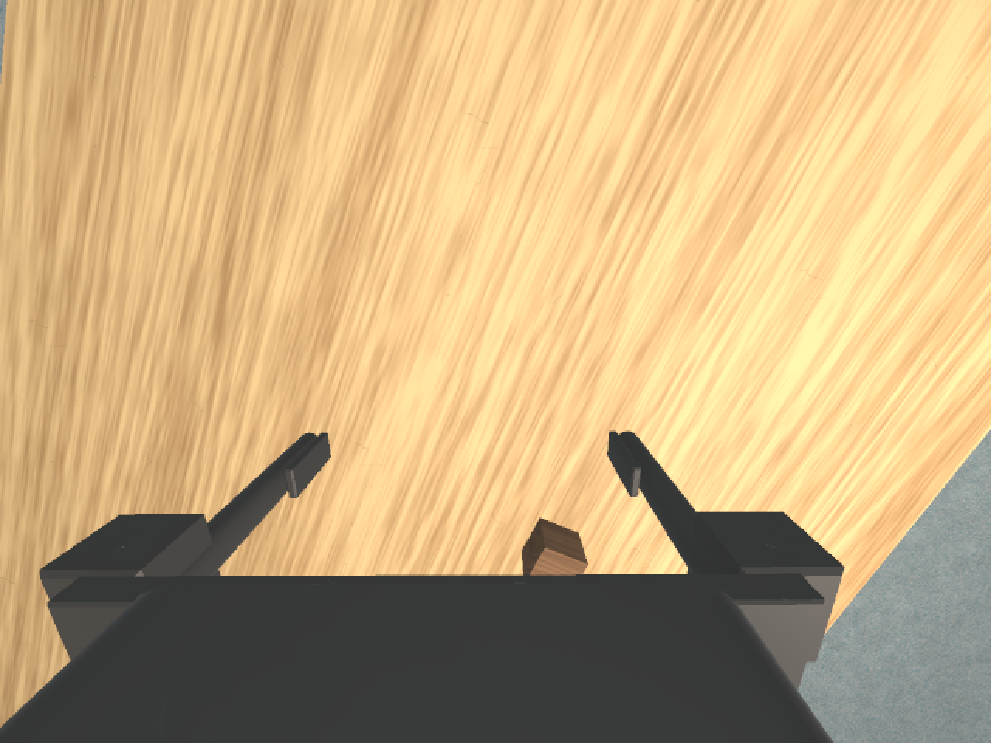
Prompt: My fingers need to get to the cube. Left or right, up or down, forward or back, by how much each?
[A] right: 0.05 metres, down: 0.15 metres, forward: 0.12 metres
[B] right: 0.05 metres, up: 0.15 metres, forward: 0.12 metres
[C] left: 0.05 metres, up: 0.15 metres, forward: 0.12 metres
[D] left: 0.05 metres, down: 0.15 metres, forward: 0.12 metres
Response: [A]

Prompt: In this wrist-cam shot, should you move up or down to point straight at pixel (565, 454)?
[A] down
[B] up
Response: [A]

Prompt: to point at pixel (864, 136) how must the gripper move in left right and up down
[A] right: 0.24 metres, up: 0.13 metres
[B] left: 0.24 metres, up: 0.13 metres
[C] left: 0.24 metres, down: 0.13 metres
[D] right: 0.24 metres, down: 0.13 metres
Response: [A]

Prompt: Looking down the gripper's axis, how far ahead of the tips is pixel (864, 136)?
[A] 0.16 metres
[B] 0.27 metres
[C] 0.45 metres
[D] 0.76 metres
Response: [A]

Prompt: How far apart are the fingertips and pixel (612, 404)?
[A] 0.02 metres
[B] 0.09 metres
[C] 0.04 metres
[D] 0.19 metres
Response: [D]

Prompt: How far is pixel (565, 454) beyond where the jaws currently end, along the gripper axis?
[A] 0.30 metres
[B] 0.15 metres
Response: [B]

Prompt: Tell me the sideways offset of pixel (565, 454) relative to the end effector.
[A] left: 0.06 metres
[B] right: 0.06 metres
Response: [B]

